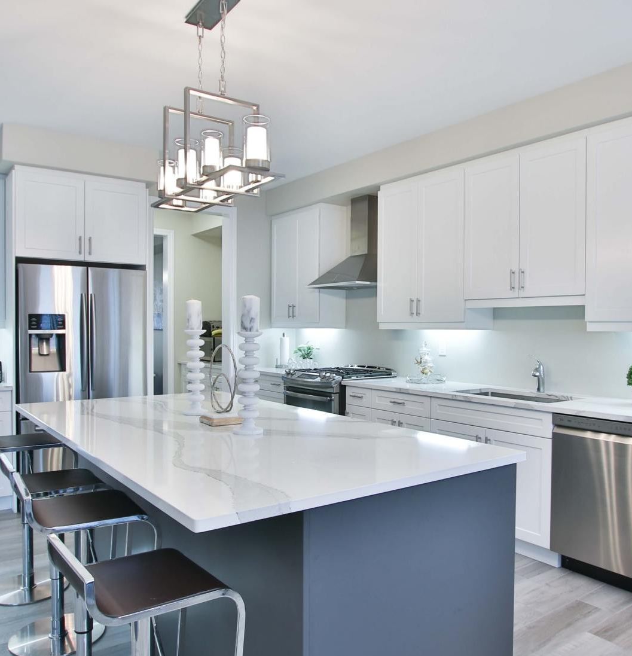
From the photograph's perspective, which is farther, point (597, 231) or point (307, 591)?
point (597, 231)

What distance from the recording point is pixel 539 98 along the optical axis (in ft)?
11.1

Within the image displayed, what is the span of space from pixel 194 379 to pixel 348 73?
5.90ft

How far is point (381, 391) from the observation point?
417 cm

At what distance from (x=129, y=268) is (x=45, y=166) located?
94cm

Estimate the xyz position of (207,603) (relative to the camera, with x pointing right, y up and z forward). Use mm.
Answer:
(-363, -923, 1963)

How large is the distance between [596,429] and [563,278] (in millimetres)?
875

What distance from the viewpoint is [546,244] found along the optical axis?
3.39 m

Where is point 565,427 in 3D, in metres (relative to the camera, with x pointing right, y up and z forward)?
(1.31, -0.52, 3.06)

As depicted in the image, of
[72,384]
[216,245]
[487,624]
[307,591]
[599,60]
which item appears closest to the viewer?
[307,591]

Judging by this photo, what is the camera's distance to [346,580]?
152cm

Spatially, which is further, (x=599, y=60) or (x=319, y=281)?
(x=319, y=281)

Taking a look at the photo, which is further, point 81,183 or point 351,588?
point 81,183

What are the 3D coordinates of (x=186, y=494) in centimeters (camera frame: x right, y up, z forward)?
(-31, -40, 141)

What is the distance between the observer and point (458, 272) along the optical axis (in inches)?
155

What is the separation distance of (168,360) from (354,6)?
508 cm

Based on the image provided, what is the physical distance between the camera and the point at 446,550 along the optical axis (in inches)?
69.4

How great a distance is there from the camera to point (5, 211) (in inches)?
171

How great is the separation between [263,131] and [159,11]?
0.79m

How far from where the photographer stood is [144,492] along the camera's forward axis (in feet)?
4.83

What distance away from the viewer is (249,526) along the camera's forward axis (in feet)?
5.55

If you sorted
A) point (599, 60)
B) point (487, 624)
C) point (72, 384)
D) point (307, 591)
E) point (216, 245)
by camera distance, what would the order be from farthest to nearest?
point (216, 245), point (72, 384), point (599, 60), point (487, 624), point (307, 591)

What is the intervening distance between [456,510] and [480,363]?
2550 millimetres
